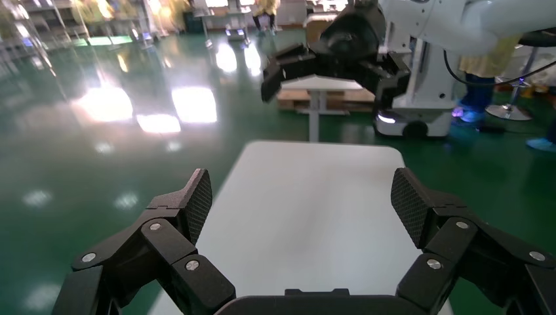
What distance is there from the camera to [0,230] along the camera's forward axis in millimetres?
1240
